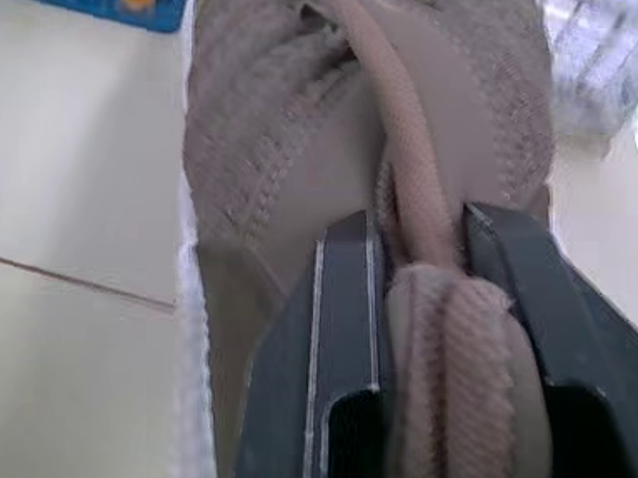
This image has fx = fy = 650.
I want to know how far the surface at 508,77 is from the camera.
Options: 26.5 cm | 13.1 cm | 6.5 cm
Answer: 13.1 cm
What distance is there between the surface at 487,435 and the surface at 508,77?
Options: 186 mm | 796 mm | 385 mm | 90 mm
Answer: 90 mm
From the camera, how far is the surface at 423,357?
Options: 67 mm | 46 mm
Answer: 67 mm
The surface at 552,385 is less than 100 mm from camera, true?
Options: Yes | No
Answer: Yes
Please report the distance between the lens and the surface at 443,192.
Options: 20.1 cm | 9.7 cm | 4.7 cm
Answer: 9.7 cm
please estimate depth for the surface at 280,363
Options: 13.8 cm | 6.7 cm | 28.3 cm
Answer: 6.7 cm
